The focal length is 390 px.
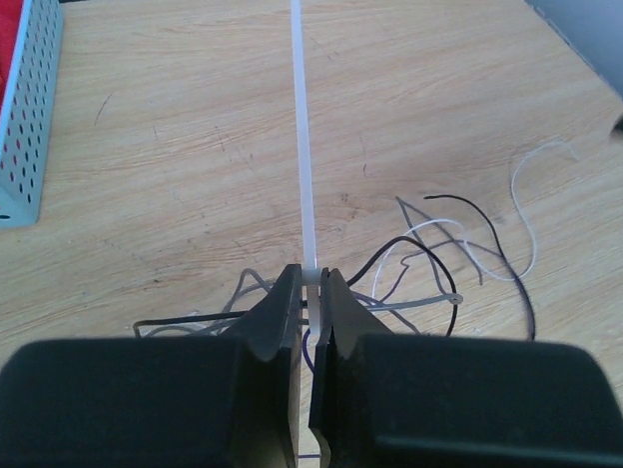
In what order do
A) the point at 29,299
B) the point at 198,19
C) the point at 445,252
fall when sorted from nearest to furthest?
the point at 29,299 → the point at 445,252 → the point at 198,19

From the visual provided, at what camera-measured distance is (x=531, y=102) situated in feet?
1.634

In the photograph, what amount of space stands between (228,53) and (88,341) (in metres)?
0.475

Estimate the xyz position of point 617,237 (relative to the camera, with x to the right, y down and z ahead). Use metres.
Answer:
(0.335, 0.004, 0.422)

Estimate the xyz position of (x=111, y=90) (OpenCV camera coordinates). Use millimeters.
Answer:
(-207, -148, 400)

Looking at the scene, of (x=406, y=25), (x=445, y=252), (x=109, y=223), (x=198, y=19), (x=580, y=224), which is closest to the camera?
(x=109, y=223)

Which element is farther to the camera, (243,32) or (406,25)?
(406,25)

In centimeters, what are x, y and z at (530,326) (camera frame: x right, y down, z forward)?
(20.3, 8.6, 35.9)

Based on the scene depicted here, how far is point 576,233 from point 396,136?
219 mm

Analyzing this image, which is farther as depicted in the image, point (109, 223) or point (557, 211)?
point (557, 211)

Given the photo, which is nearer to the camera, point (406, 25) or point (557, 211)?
point (557, 211)

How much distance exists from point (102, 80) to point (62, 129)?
0.072m

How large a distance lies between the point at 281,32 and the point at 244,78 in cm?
9.5

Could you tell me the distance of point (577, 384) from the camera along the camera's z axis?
0.103ft

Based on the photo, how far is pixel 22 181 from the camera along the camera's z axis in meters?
0.299

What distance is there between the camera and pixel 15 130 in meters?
0.291

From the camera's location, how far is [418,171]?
1.372 feet

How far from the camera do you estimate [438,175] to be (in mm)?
420

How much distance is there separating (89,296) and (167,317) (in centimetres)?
6.4

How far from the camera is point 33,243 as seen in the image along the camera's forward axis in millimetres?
319

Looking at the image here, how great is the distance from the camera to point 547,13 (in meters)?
0.653

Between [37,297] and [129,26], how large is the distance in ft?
1.049

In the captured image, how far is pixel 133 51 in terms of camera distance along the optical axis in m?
0.428
